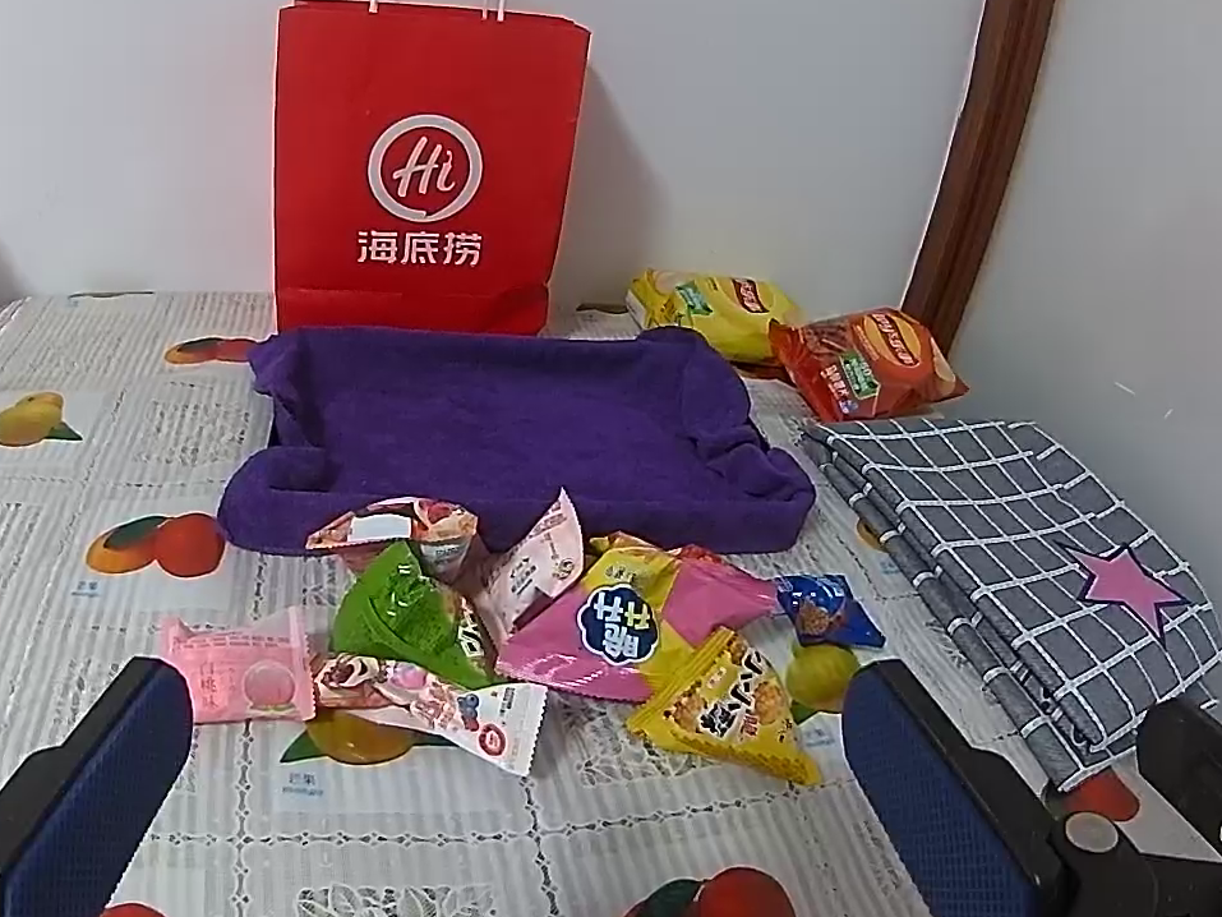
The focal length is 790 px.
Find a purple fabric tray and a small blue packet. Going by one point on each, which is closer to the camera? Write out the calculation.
Purple fabric tray: pixel (642, 427), depth ~ 57.4 cm
Small blue packet: pixel (820, 606), depth ~ 41.8 cm
Comparison: 41.8 < 57.4
Closer to the camera: small blue packet
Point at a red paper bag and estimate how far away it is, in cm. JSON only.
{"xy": [422, 121], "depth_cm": 53.5}
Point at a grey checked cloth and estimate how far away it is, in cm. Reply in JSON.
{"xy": [1082, 623], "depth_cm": 39.4}
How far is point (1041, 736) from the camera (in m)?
0.343
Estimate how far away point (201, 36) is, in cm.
56.3
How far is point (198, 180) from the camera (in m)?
0.637
